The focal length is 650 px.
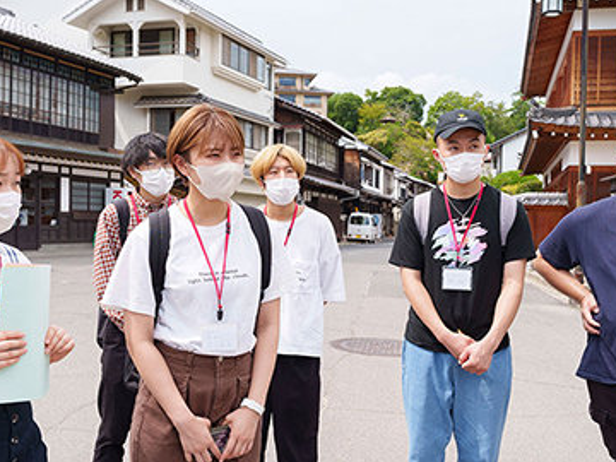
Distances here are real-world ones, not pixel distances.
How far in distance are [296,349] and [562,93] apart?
63.1 ft

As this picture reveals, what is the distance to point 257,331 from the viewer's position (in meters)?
2.25

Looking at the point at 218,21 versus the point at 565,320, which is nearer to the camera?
the point at 565,320

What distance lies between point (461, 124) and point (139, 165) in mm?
1604

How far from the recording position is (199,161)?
2.12 m

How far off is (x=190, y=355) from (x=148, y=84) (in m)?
28.5

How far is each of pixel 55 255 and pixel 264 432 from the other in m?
20.4

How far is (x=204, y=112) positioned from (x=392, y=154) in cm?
6855

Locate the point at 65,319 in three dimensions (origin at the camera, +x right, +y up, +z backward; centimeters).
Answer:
(-351, -128, -938)

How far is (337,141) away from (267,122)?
38.6ft

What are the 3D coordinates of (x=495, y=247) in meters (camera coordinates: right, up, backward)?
(0.85, -0.07, -2.98)

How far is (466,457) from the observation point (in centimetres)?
299

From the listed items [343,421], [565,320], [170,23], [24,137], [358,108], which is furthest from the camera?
[358,108]

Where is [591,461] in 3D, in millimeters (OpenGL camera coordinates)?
(1938, -1576, -4440)

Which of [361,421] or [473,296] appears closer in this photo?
[473,296]

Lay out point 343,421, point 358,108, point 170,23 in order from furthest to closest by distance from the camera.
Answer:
point 358,108, point 170,23, point 343,421

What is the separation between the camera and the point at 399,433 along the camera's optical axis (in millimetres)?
4916

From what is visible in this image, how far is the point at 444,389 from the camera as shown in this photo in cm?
300

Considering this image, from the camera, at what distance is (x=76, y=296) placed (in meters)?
11.7

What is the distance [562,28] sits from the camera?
64.7ft

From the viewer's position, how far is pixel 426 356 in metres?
2.98

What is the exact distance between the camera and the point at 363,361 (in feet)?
24.6

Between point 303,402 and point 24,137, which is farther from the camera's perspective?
point 24,137
